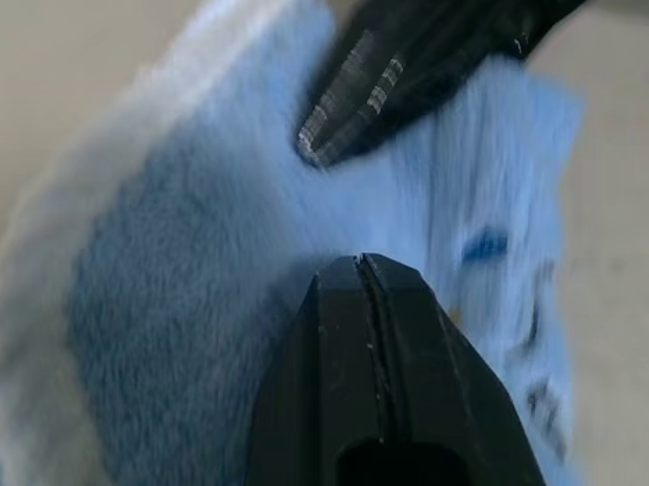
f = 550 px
<question>Distance of point (109, 300) from the lens?</question>
<answer>About 7.8 cm from the camera.</answer>
<question>Distance of point (292, 236) from the lens?</question>
<answer>About 10.6 cm from the camera.</answer>
<question>Distance of point (512, 343) from the lens?</question>
<answer>About 11.2 cm from the camera.</answer>
<question>Distance of point (149, 172) from the lens?</question>
<answer>About 9.3 cm from the camera.</answer>
<question>Distance of point (353, 379) from the lens?</question>
<answer>About 6.3 cm from the camera.</answer>
<question>Distance of point (555, 139) from the lens?</question>
<answer>About 13.5 cm from the camera.</answer>
<question>Let me check the distance from point (512, 343) to point (545, 278).</question>
<answer>I'd say 2.0 cm.</answer>
<question>How far away does point (545, 278) sit from the point where this was shot?</question>
<answer>12.3 cm from the camera.</answer>
